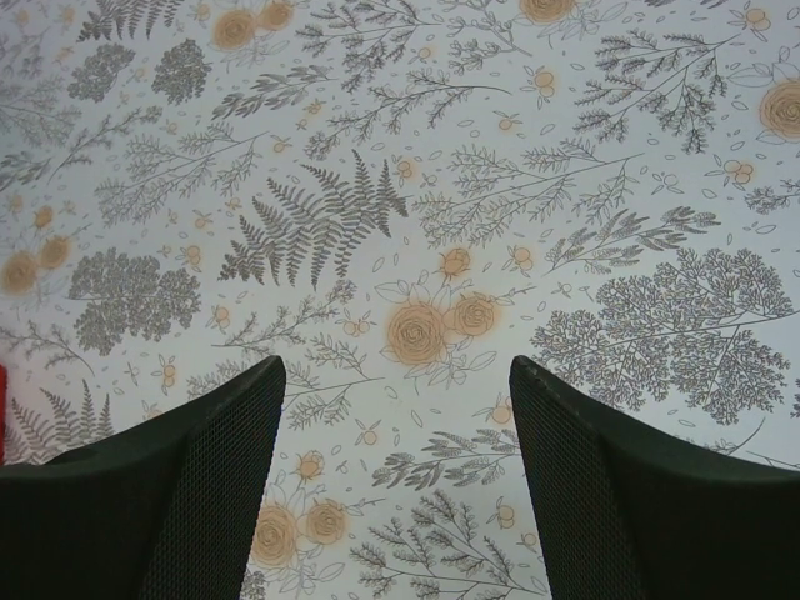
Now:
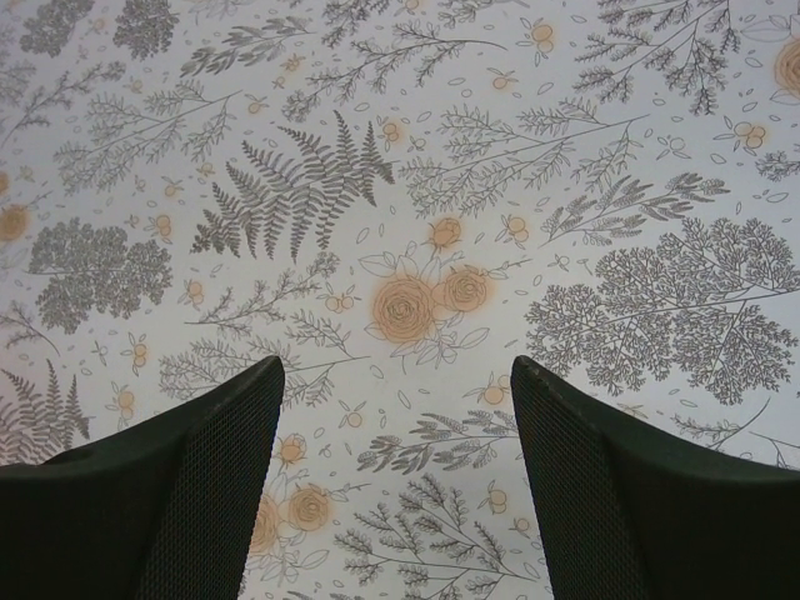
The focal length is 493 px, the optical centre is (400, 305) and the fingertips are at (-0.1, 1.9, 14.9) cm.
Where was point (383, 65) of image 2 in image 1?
[397, 108]
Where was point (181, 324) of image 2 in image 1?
[208, 346]
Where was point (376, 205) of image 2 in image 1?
[391, 236]
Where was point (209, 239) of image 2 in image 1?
[235, 267]
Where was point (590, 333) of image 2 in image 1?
[592, 356]
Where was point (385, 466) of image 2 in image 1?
[399, 482]
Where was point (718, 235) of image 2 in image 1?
[711, 264]
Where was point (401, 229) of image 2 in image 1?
[414, 258]
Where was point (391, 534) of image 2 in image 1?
[404, 548]
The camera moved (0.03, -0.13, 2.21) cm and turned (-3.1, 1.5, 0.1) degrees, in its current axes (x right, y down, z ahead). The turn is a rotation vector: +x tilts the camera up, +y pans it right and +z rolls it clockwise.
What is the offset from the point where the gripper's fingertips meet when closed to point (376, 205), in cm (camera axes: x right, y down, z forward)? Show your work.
Same point in image 1: (391, 236)
Lens distortion: small
Corrected for the turn = (391, 236) rotated by (3.1, -1.5, -0.1) degrees = (378, 209)
Parallax in y = 209 - 205 = 4 px, too small to triangulate
Depth by eye: about 32.9 cm
Right of the camera = (x - centre x) * depth / focal length = (376 - 400) * 32.9 / 493 = -1.6 cm
Down from the camera = (y - centre y) * depth / focal length = (205 - 305) * 32.9 / 493 = -6.7 cm
Offset = (right, down, depth) - fingertips = (-1.6, -6.7, 32.9) - (-0.1, 1.9, 14.9) = (-1.5, -8.6, 18.0) cm
Would the fingertips close on that exact spot? no
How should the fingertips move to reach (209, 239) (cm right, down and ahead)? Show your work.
Same point in image 1: (235, 267)
Lens distortion: small, but there's too little parallax to triangulate reliably
Depth by eye: about 35.2 cm
Right of the camera = (x - centre x) * depth / focal length = (209 - 400) * 35.2 / 493 = -13.6 cm
Down from the camera = (y - centre y) * depth / focal length = (239 - 305) * 35.2 / 493 = -4.7 cm
Offset = (right, down, depth) - fingertips = (-13.6, -4.7, 35.2) - (-0.1, 1.9, 14.9) = (-13.5, -6.6, 20.3) cm
Would the fingertips close on that exact spot? no
